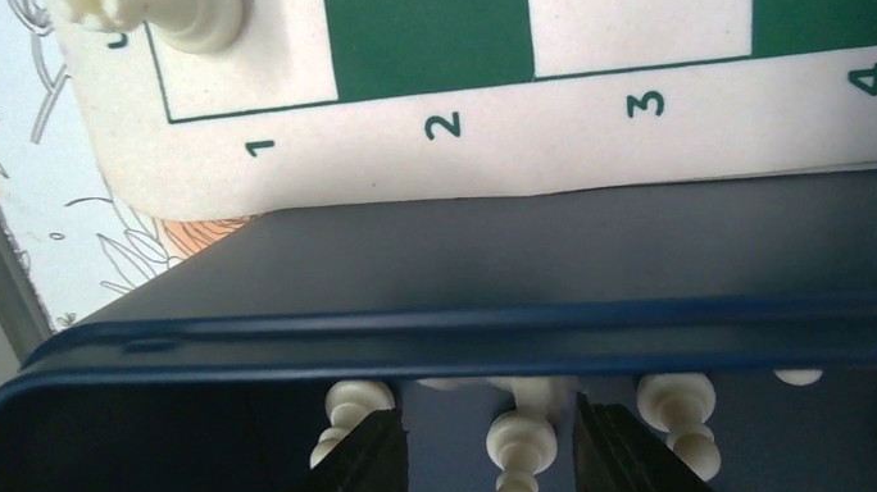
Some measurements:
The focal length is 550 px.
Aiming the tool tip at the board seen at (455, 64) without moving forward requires 0.9 centimeters left and 5.8 centimeters up.
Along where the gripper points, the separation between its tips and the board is 3.3 centimeters.
